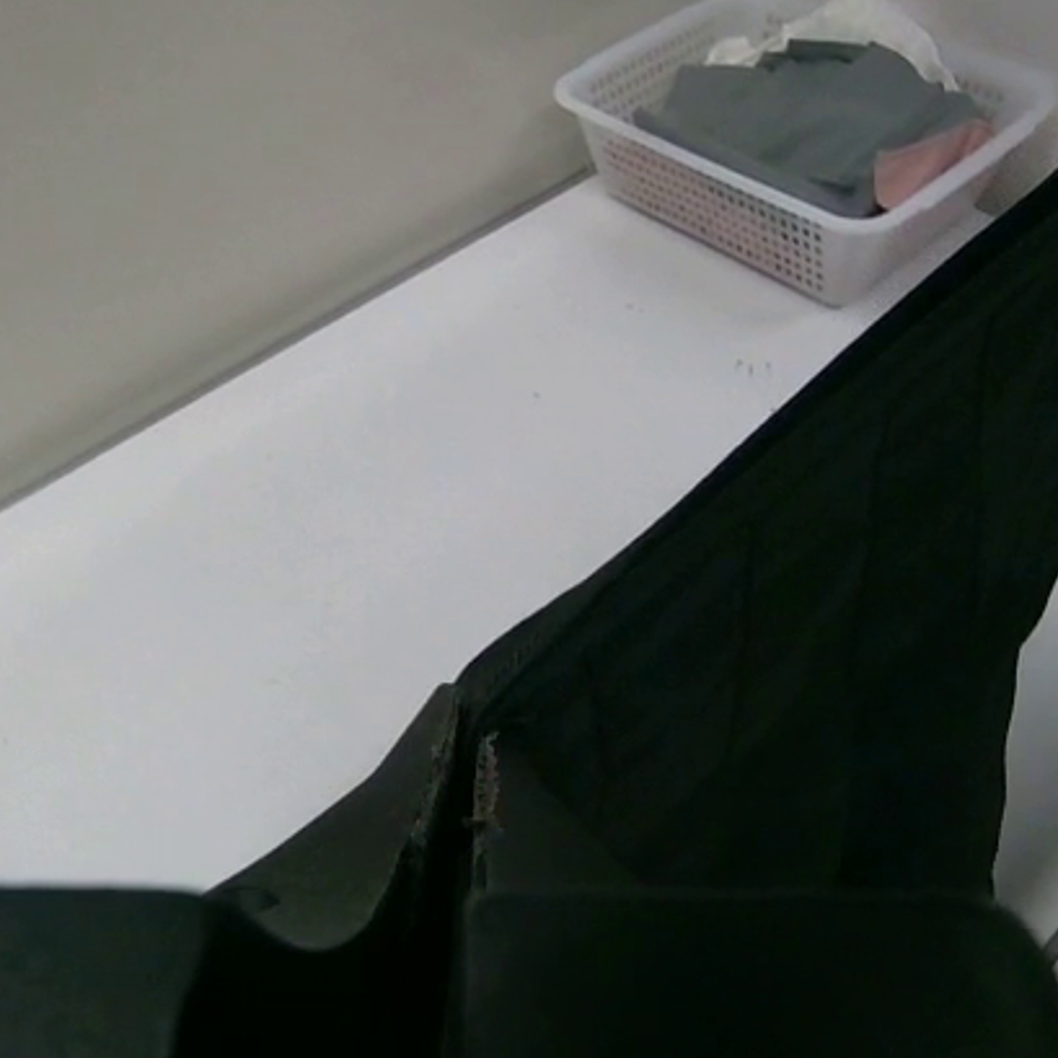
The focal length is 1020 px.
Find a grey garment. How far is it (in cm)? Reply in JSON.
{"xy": [800, 120], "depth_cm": 82.5}
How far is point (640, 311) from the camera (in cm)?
84.7
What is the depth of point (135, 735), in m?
0.643
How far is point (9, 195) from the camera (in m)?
0.675
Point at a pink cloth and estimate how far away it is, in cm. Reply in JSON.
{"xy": [919, 164], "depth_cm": 74.7}
